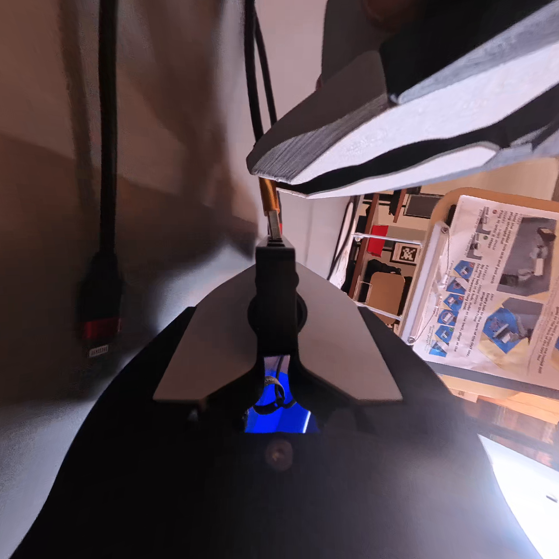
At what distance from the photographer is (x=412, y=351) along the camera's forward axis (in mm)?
77

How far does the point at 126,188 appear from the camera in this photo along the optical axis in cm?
7.8

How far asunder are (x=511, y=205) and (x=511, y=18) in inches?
18.79

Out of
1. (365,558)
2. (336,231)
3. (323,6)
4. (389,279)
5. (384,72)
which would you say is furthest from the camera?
(389,279)

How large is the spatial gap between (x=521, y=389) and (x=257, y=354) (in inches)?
22.94

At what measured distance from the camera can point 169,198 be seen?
0.09 metres

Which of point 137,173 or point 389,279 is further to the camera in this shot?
point 389,279

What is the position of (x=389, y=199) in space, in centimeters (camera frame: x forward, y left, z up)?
(189.0, -84.0, 61.4)

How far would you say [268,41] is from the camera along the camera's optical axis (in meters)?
0.13

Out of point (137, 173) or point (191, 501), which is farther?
point (137, 173)

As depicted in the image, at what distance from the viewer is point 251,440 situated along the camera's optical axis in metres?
0.05

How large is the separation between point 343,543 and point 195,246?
0.11m

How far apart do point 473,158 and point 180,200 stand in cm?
11.9

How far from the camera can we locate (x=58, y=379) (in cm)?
7.3

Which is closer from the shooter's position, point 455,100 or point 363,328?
point 455,100

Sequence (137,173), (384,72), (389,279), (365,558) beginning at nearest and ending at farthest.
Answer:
(365,558) < (384,72) < (137,173) < (389,279)

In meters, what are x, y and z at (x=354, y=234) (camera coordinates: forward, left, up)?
(0.520, -0.156, 0.095)

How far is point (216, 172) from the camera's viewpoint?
11.5cm

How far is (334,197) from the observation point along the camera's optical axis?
13.61 inches

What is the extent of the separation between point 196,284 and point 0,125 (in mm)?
78

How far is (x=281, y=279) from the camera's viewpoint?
0.208 ft

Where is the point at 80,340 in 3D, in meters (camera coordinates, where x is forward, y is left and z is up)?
(0.076, 0.062, -0.019)

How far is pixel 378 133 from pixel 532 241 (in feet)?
1.64
